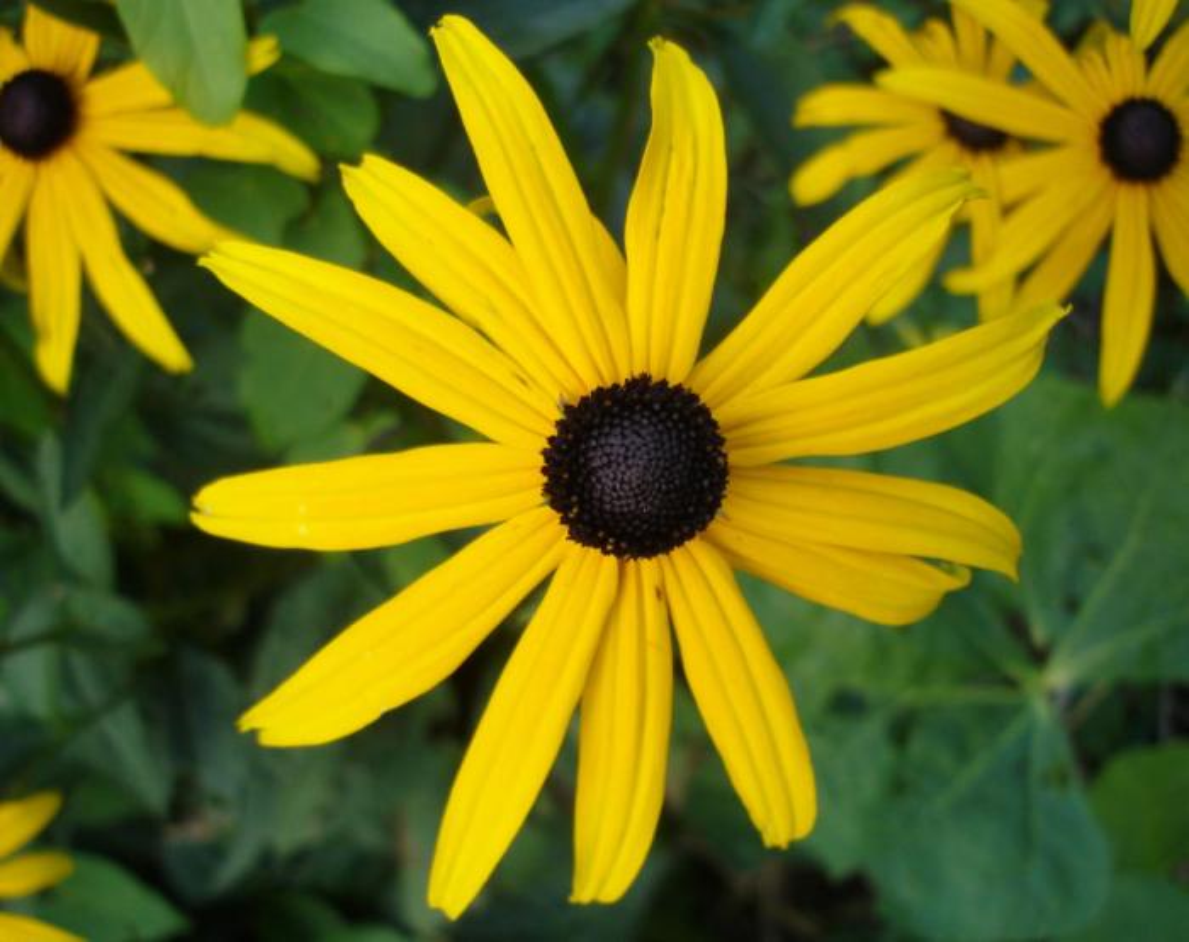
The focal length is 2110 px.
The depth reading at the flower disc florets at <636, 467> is 0.178 m.
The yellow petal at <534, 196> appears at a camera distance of 0.177 m.
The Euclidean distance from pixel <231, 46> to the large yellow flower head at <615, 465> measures 0.052 m.
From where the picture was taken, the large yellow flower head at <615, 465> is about 0.179 m away.
